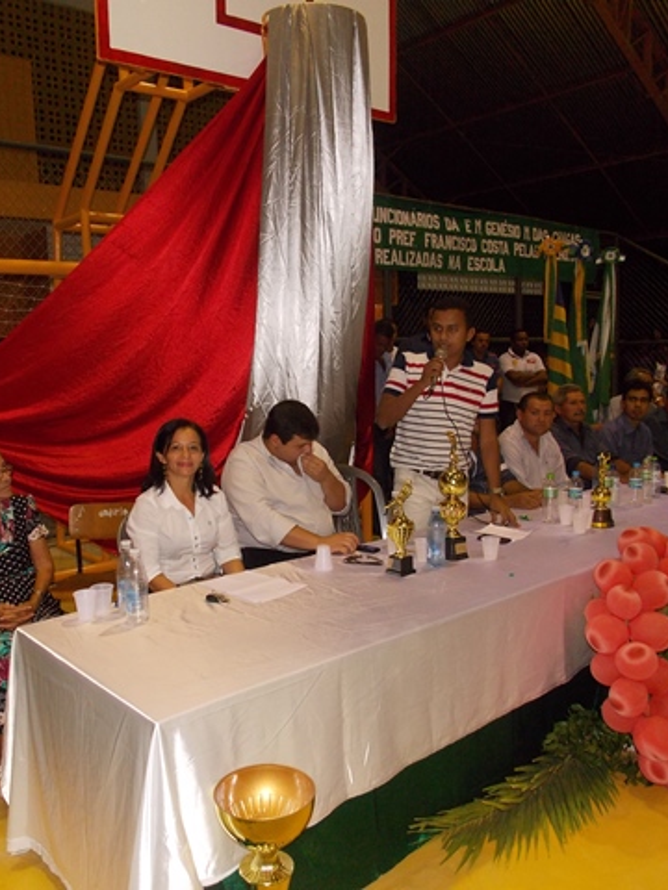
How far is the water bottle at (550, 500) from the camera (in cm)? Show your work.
Edges: (549, 472), (551, 522)
Real span ~ 23.2 cm
Span in the image = sqrt((551 - 549)**2 + (522 - 472)**2) = 50 px
Focal length ~ 790 px
Distance from the camera = focal length * real span / span in the image = 790 * 23.2 / 50 = 366.6 cm
